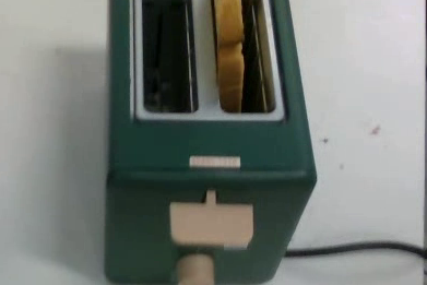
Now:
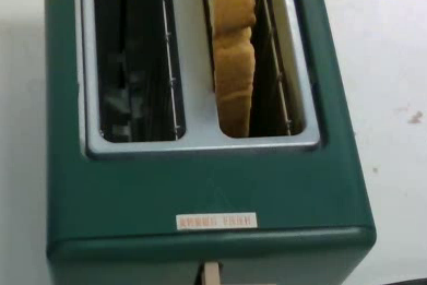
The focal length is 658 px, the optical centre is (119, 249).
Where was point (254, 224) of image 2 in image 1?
[239, 165]
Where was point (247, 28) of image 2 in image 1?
[239, 43]
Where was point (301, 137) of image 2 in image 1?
[273, 114]
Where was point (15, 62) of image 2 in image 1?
[74, 79]
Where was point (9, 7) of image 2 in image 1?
[71, 39]
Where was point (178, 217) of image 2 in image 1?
[191, 157]
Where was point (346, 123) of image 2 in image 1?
[302, 109]
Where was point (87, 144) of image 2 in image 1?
[135, 113]
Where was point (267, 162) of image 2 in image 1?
[249, 129]
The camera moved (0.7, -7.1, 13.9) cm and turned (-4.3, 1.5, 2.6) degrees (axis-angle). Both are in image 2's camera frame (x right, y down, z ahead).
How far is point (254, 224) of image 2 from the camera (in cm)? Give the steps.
In image 1: (239, 165)
Lens distortion: small
With the camera's turn undone = (239, 165) rotated by (4.3, -1.5, -2.6) degrees = (218, 110)
Disparity in y = 110 - 224 = -114 px
Pixels from centre = 110 - 249 = -139 px
Depth = (focal length * move down - pixels from centre * move ahead) / disparity = (658 * (-7.1) - (-139) * 13.9) / (-114) = (-4671.8 - (-1932.1)) / (-114) = -2739.7 / (-114) = 24.0 cm
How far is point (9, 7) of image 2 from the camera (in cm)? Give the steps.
In image 1: (71, 39)
Lens distortion: small
With the camera's turn undone = (71, 39) rotated by (4.3, -1.5, -2.6) degrees = (41, -15)
Disparity in x = 41 - 9 = 32 px
Pixels from centre = 41 - 119 = -78 px
Depth = (focal length * move right - pixels from centre * move ahead) / disparity = (658 * 0.7 - (-78) * 13.9) / 32 = (460.6 - (-1084.2)) / 32 = 1544.8 / 32 = 48.3 cm
